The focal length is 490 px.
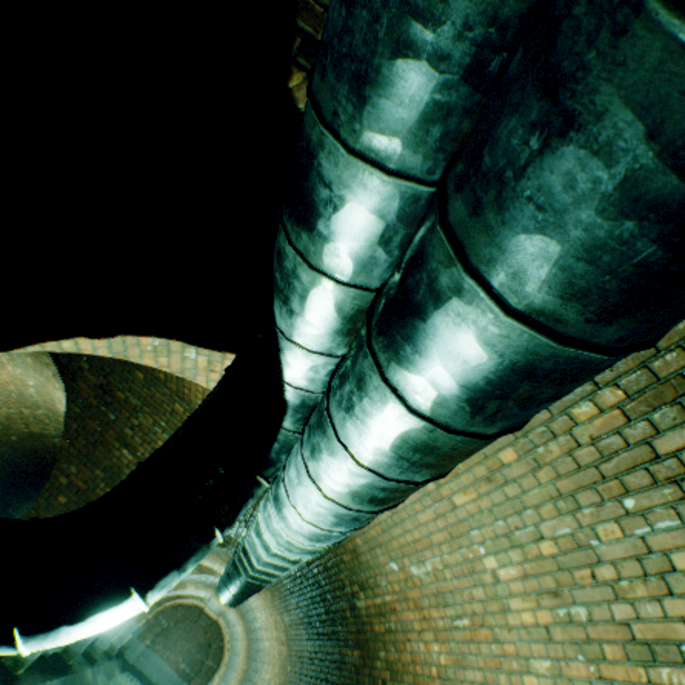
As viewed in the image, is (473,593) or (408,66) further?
(473,593)

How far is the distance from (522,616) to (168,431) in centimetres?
455

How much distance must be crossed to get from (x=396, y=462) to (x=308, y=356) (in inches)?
31.0

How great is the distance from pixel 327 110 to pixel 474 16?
1.53ft

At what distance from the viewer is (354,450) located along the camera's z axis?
1.81 meters

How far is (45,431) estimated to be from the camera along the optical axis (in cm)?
1234

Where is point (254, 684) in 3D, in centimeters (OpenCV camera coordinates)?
(-244, 955, 1261)

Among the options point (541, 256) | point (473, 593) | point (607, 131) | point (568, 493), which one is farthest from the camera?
point (473, 593)

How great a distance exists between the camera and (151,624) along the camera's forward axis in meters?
25.7

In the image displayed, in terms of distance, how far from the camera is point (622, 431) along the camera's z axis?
217cm

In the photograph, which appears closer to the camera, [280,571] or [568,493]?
[568,493]

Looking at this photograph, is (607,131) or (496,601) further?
(496,601)

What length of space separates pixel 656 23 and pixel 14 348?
3260mm

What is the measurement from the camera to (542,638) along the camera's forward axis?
9.23ft

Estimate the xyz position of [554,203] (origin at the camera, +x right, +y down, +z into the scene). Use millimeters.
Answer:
(358, -226, 873)

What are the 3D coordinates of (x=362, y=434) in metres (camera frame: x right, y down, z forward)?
(0.07, 0.34, 1.72)

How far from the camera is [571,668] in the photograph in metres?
2.59

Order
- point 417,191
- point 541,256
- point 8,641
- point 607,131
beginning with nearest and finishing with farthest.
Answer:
point 607,131 < point 541,256 < point 417,191 < point 8,641

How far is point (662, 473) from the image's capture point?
6.76ft

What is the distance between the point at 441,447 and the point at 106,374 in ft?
18.5

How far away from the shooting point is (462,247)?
1.07m

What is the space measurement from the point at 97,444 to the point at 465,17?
6579 mm

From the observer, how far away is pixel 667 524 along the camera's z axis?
2.08 m
